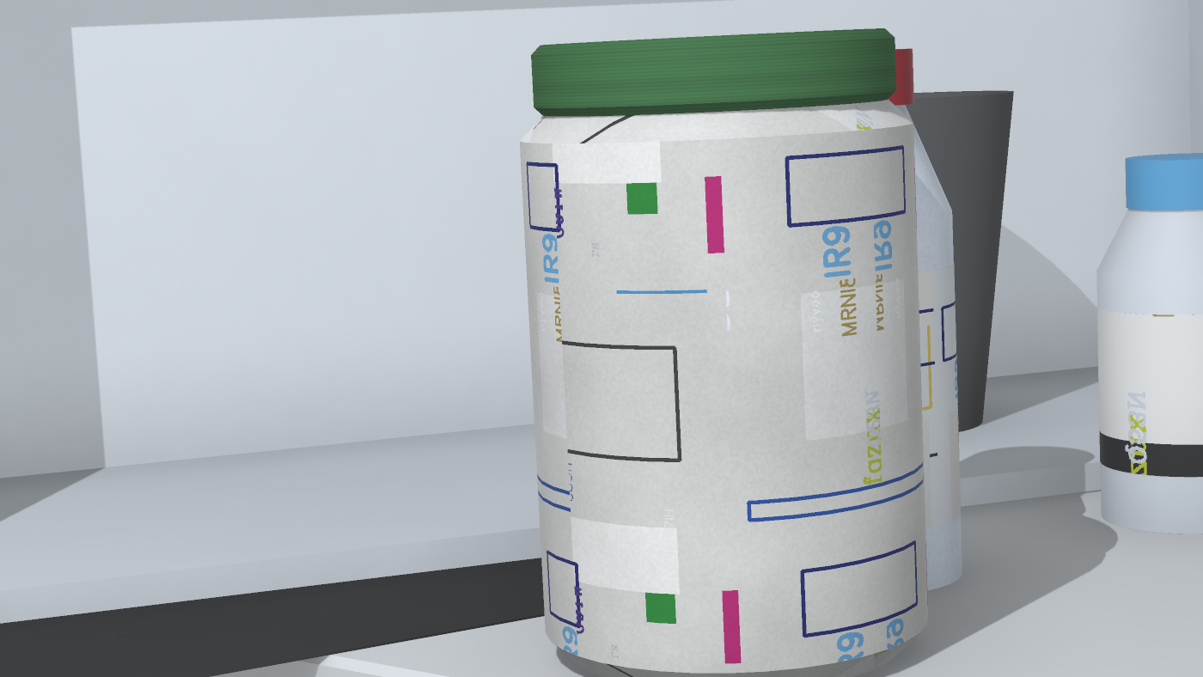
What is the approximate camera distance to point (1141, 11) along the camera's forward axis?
797 mm

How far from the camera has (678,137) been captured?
43.0 cm

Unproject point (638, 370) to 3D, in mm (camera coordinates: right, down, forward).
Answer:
(7, 6, 439)

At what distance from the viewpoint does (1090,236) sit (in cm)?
80.0

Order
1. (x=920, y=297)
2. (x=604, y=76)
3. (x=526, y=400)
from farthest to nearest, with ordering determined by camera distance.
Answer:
(x=526, y=400) > (x=920, y=297) > (x=604, y=76)

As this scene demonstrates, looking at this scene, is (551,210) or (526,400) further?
(526,400)

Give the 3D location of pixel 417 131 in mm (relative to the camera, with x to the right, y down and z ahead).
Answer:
(-60, -67, 717)

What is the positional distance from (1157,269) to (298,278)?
280 mm

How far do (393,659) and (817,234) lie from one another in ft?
0.45

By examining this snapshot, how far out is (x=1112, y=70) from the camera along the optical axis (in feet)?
2.61

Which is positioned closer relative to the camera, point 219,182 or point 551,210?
point 551,210

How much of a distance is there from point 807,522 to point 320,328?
30.6 cm

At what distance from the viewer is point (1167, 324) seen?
56.6 cm

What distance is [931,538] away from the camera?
522 mm

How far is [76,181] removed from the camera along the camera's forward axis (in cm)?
68.4

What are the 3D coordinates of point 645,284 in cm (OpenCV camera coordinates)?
(0.9, -1.1, 43.6)

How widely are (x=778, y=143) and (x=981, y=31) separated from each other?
0.37 m

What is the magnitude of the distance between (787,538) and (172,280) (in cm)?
31.5

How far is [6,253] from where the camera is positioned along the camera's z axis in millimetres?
680

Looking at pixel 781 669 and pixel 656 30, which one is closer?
pixel 781 669

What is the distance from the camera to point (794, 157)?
0.43 meters

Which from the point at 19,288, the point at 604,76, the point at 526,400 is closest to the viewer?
the point at 604,76

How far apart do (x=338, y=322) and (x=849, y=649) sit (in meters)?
0.31
